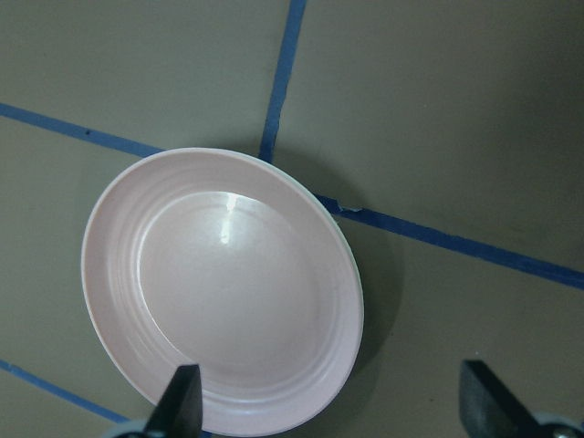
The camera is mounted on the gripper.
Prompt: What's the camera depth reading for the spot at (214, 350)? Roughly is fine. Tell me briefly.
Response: Somewhere near 13 inches.

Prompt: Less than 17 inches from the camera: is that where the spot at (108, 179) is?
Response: Yes

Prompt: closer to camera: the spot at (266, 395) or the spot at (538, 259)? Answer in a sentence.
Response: That would be the spot at (538, 259).

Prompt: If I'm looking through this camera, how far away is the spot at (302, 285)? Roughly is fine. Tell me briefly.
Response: 12 inches or so.

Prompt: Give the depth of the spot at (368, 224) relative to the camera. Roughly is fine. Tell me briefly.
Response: Close to 11 inches.

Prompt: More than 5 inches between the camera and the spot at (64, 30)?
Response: Yes

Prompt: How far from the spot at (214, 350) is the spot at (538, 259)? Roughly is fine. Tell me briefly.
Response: About 9 inches apart.

